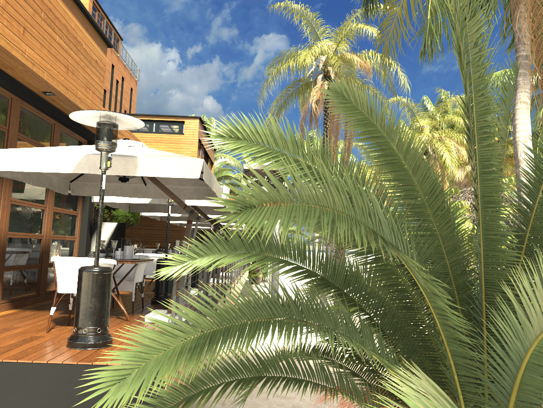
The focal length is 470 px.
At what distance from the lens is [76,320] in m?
4.26

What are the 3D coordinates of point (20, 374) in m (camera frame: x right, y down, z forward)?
(-1.98, 1.42, 3.71)

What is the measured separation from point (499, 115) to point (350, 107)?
127cm

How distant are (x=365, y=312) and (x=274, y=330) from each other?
121 centimetres

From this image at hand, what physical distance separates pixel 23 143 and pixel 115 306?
2.70m

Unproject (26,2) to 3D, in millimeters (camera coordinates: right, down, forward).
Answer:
(-3220, -2524, 6173)

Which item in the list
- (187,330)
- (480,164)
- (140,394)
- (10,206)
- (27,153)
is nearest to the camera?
(140,394)

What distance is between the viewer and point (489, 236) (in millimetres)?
2999

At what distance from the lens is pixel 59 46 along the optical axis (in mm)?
7215

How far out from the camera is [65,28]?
24.3 ft

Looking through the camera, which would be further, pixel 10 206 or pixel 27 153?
pixel 10 206

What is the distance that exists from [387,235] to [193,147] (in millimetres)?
20340

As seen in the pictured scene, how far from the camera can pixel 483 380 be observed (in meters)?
3.00

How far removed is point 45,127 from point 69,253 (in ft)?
7.70

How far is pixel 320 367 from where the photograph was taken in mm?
3372

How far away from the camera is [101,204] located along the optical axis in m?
4.48

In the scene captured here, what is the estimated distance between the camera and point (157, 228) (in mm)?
21949

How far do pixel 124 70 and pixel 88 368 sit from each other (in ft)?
122

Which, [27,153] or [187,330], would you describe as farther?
[27,153]

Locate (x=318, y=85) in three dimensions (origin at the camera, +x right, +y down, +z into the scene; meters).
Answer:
(1.97, -4.54, 19.49)

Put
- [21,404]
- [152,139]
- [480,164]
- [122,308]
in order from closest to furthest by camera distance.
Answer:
[480,164] < [21,404] < [122,308] < [152,139]

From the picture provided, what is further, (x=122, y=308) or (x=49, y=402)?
(x=122, y=308)

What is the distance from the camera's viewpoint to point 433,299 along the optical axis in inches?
112
